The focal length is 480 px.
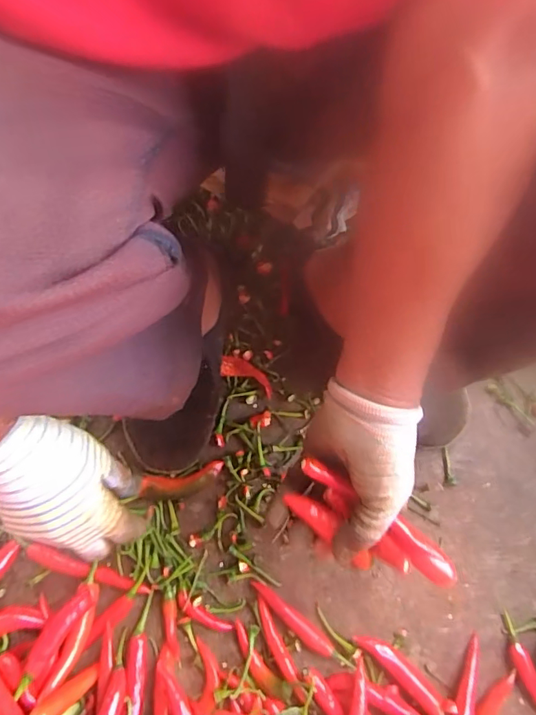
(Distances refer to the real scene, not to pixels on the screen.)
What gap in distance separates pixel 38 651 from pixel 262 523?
22.3 cm

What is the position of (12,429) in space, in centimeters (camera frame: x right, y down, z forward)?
(-18.3, 5.1, 35.1)

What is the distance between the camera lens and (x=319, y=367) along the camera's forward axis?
548mm

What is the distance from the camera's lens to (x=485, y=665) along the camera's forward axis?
46.8cm

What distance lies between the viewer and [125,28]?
0.633 feet

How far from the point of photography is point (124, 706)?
0.44 metres

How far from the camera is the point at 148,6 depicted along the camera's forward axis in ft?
0.61

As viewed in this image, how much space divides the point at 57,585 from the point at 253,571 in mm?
202

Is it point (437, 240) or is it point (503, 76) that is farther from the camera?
point (437, 240)

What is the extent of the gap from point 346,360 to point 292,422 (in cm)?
21.2

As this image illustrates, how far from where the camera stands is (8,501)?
378 mm

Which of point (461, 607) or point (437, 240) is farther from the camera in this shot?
point (461, 607)

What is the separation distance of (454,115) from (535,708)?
1.695 feet

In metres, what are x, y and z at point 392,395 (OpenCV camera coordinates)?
(0.083, 0.025, 0.322)

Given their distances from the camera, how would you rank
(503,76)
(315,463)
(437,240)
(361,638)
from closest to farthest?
1. (503,76)
2. (437,240)
3. (315,463)
4. (361,638)

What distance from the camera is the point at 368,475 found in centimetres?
33.3

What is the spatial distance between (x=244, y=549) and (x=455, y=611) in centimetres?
21.3

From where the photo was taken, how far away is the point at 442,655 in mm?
474

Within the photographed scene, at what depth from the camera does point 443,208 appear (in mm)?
243

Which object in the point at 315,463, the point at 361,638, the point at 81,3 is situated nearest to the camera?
the point at 81,3

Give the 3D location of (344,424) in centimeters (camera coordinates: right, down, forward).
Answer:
(5.5, 4.7, 34.5)

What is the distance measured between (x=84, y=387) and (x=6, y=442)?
0.295 feet
